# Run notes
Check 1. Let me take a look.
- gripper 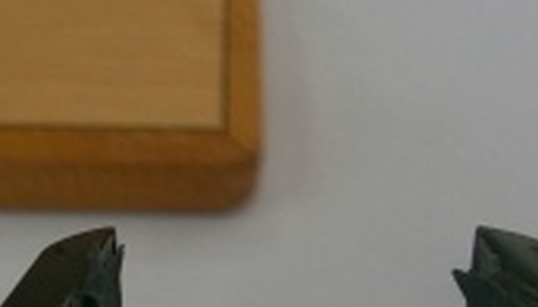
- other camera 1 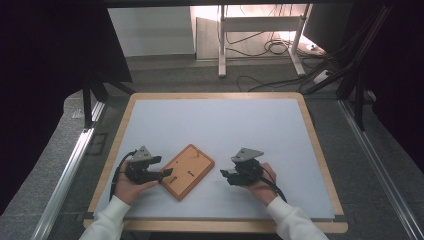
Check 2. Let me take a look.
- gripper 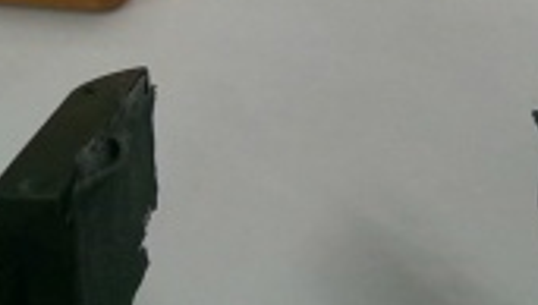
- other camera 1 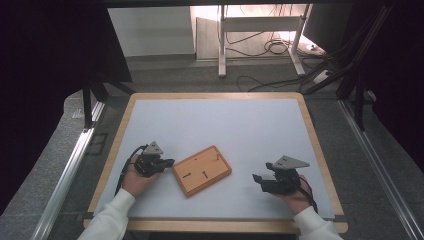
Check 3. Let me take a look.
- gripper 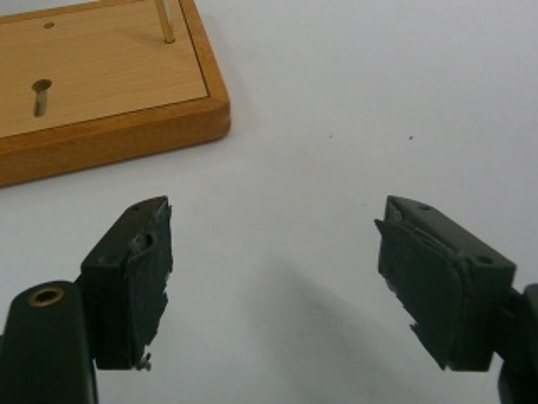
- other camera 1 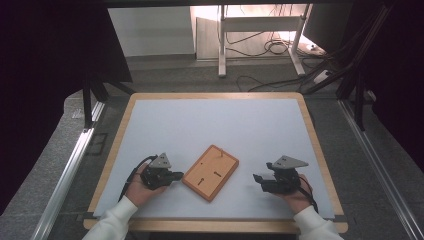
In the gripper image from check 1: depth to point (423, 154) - 18.1 cm
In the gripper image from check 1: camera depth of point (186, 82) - 16.2 cm
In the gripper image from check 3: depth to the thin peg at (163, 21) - 19.6 cm
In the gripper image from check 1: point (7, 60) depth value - 16.3 cm
